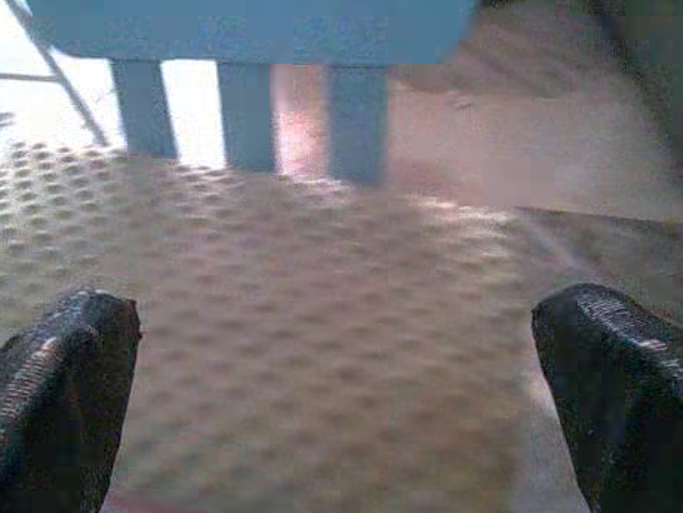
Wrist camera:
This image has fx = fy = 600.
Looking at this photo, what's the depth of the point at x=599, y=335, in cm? 8.5
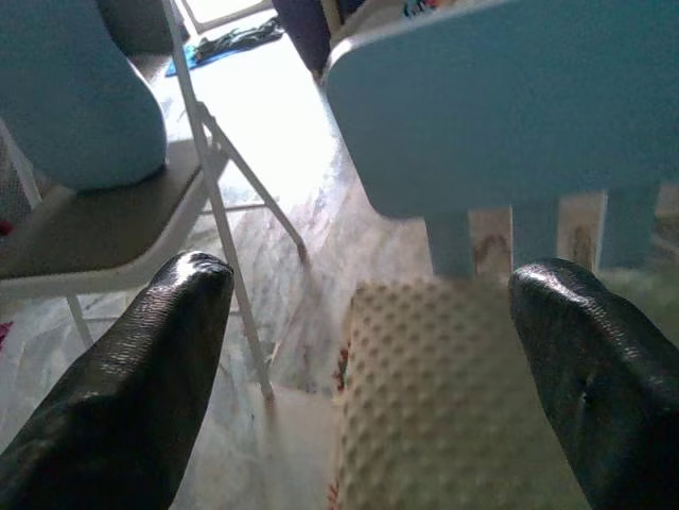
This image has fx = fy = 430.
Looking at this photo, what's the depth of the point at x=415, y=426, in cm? 36.9
